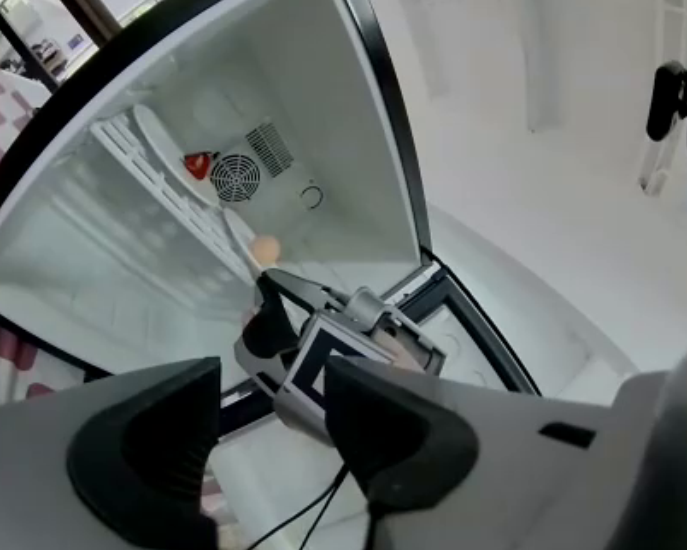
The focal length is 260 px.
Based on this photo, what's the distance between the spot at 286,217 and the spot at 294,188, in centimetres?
5.8 centimetres
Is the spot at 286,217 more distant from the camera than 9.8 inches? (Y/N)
Y
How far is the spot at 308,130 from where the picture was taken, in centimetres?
32.6 centimetres
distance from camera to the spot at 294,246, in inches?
18.5 inches
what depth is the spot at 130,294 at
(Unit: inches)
12.6 inches
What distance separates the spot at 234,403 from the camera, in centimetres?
34.7 centimetres
